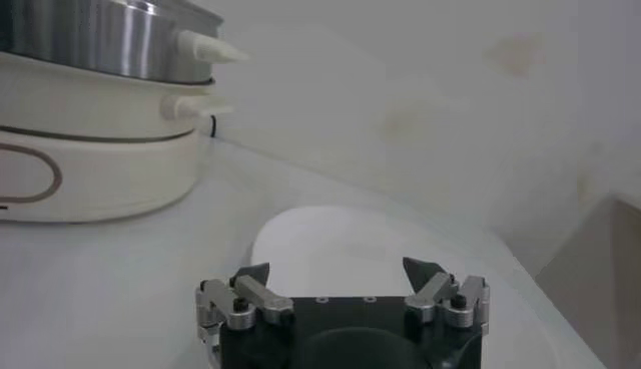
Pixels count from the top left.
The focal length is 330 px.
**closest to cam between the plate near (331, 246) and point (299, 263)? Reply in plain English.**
Point (299, 263), by the look of it.

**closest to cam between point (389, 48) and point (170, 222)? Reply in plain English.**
Point (170, 222), by the look of it.

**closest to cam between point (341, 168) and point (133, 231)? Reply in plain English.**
Point (133, 231), by the look of it.

